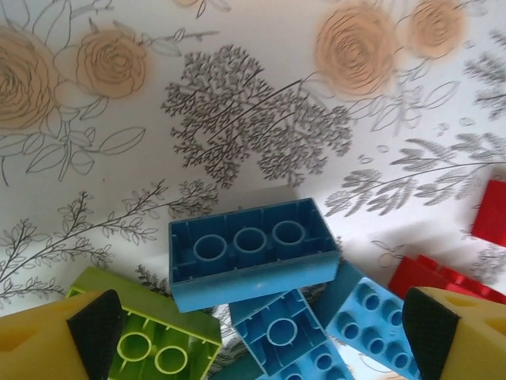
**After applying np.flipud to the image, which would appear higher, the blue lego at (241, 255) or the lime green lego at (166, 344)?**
the lime green lego

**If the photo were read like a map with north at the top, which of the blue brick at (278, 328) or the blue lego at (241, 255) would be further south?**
the blue brick

